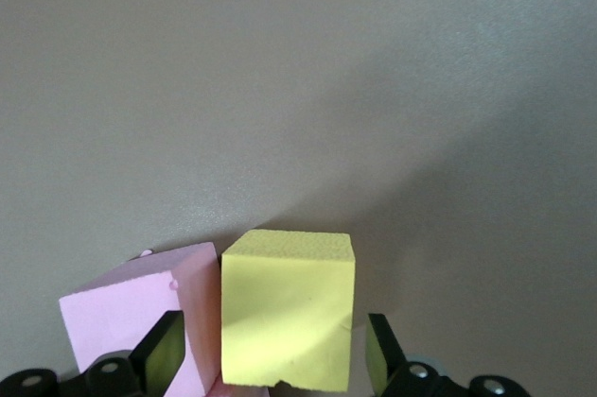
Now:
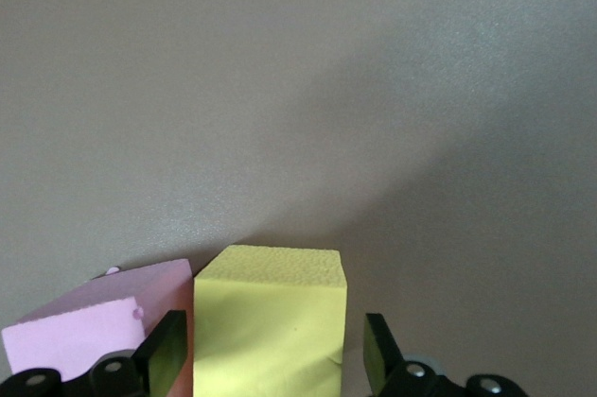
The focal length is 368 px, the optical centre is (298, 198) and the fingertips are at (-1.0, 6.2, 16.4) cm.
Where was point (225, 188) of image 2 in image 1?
[246, 178]
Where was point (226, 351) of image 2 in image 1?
[249, 318]
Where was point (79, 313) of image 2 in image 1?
[123, 284]
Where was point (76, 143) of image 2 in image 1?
[112, 138]
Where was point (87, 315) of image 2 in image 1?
[130, 286]
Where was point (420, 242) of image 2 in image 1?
[424, 226]
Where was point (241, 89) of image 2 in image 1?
[259, 88]
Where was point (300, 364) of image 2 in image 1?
[314, 329]
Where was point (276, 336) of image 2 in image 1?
[293, 305]
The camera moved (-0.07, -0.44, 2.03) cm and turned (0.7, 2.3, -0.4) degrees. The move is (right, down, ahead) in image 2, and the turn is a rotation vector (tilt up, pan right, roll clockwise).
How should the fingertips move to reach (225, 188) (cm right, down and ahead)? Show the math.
Same point in image 1: (246, 178)
Lens distortion: small
With the camera's turn undone = (246, 178) rotated by (-0.7, -2.3, 0.4) degrees = (231, 182)
Parallax in x = 231 - 225 = 6 px, too small to triangulate
Depth by eye ~ 19.9 cm
Right of the camera = (x - centre x) * depth / focal length = (225 - 298) * 19.9 / 368 = -3.9 cm
Down from the camera = (y - centre y) * depth / focal length = (188 - 198) * 19.9 / 368 = -0.5 cm
Offset = (right, down, depth) - fingertips = (-3.9, -0.5, 19.9) - (-1.0, 6.2, 16.4) = (-2.9, -6.7, 3.5) cm
Between the fingers? no
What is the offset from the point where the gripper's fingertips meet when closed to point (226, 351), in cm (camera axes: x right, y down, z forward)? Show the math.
Same point in image 1: (249, 318)
Lens distortion: small
With the camera's turn undone = (249, 318) rotated by (-0.7, -2.3, 0.4) degrees = (233, 323)
Parallax in y = 323 - 351 = -28 px
Pixels from centre = 323 - 198 = 125 px
Depth = (focal length * move down - pixels from centre * move ahead) / parallax = (368 * (-0.44) - 125 * 2.03) / (-28) = (-161.92 - 253.75) / (-28) = -415.67 / (-28) = 14.8 cm
Right of the camera = (x - centre x) * depth / focal length = (226 - 298) * 14.8 / 368 = -2.9 cm
Down from the camera = (y - centre y) * depth / focal length = (351 - 198) * 14.8 / 368 = 6.2 cm
Offset = (right, down, depth) - fingertips = (-2.9, 6.2, 14.8) - (-1.0, 6.2, 16.4) = (-1.9, 0.0, -1.6) cm
Between the fingers? yes
